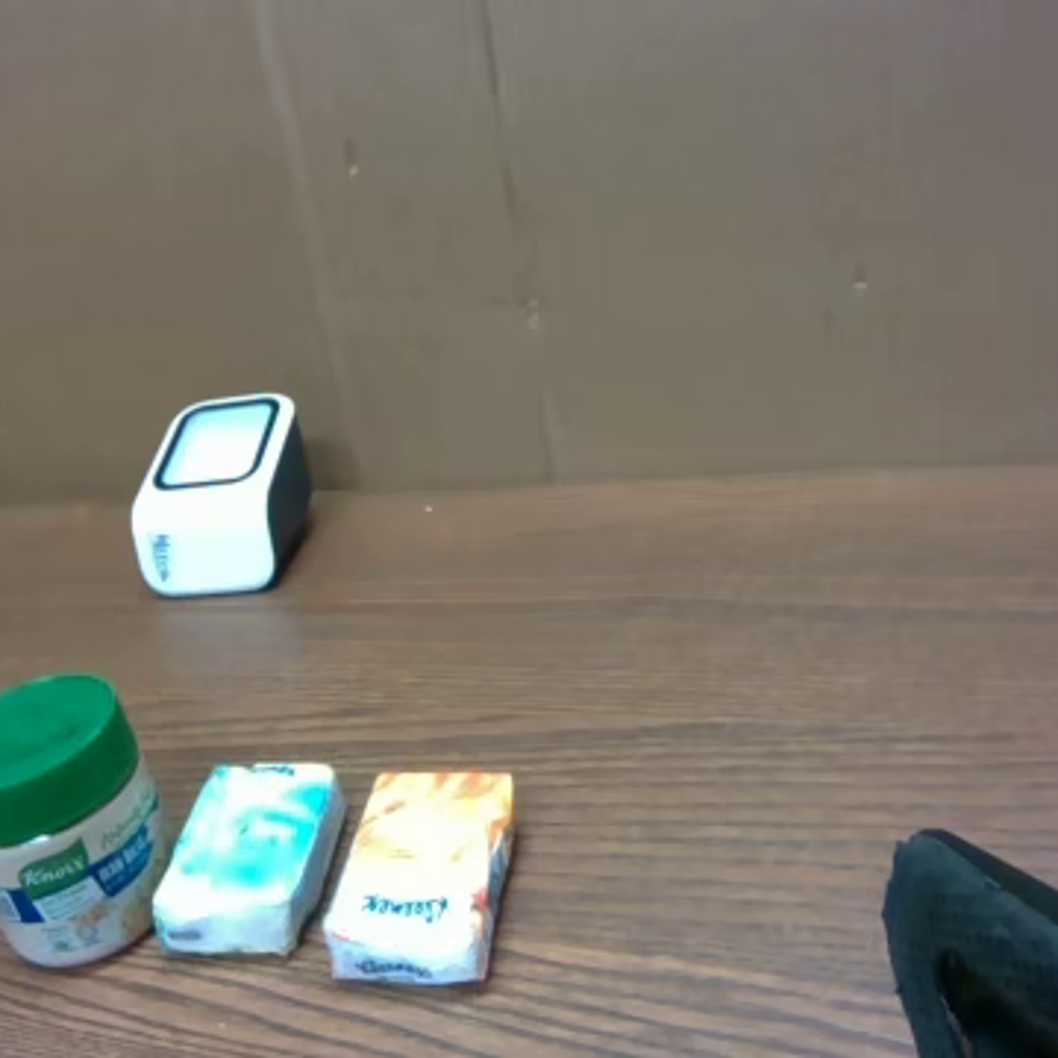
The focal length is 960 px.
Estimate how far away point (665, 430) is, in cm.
61.8
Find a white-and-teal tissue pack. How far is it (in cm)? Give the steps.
Pixel: (239, 894)
Endpoints: (219, 954), (277, 765)
Apparent span = sqrt((277 - 219)^2 + (954 - 765)^2) = 198 px
Physical span ≈ 7.3 cm
Distance from the camera = focal length * physical span / apparent span = 960 * 7.3 / 198 = 35.4 cm
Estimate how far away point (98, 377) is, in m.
0.74
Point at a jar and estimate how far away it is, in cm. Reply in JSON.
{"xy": [42, 783], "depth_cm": 30.6}
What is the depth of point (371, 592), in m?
0.56
